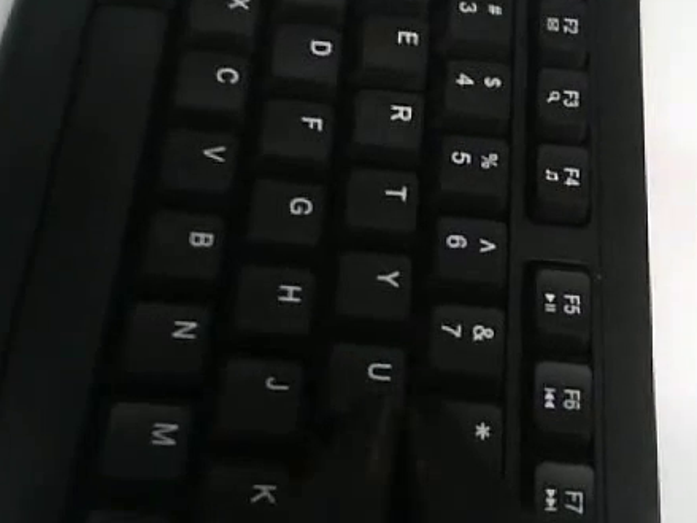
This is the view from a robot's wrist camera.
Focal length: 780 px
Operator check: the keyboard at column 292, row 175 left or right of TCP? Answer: Left, that's it.
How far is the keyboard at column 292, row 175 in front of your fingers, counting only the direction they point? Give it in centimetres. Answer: The keyboard at column 292, row 175: 5.9 centimetres.
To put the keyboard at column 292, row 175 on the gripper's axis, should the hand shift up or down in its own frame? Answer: Go up.
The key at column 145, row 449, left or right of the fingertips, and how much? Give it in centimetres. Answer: Approximately 4.4 centimetres left.
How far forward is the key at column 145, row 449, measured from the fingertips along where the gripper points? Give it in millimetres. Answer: Estimated 18 millimetres.
